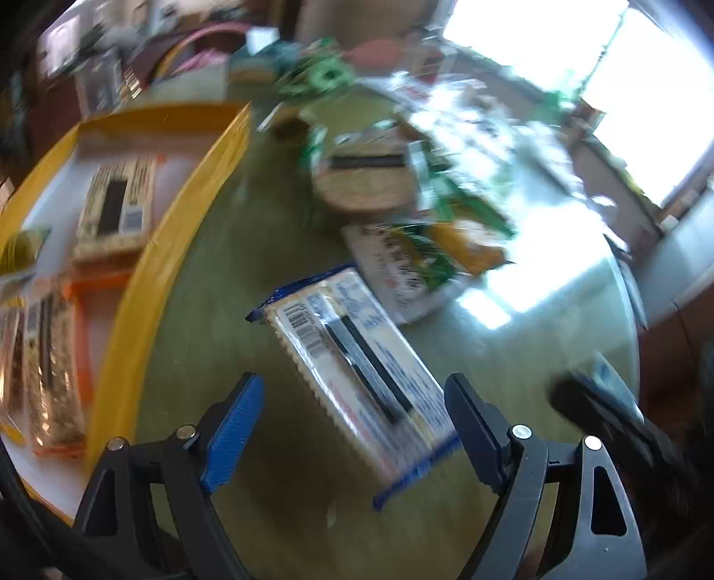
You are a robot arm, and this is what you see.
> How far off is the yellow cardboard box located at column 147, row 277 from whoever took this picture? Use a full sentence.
From where the picture was taken, the yellow cardboard box located at column 147, row 277 is about 100 millimetres away.
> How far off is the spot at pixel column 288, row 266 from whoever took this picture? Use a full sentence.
From where the picture was taken, the spot at pixel column 288, row 266 is about 204 millimetres away.
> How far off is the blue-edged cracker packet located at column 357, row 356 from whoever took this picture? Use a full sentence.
From where the picture was taken, the blue-edged cracker packet located at column 357, row 356 is about 134 millimetres away.
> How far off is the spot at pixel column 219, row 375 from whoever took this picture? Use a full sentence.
From where the picture was taken, the spot at pixel column 219, row 375 is about 156 millimetres away.
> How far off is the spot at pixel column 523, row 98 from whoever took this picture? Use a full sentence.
From where the picture was taken, the spot at pixel column 523, row 98 is about 921 millimetres away.
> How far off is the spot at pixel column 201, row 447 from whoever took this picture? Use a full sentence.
From where the picture was taken, the spot at pixel column 201, row 447 is about 63 millimetres away.
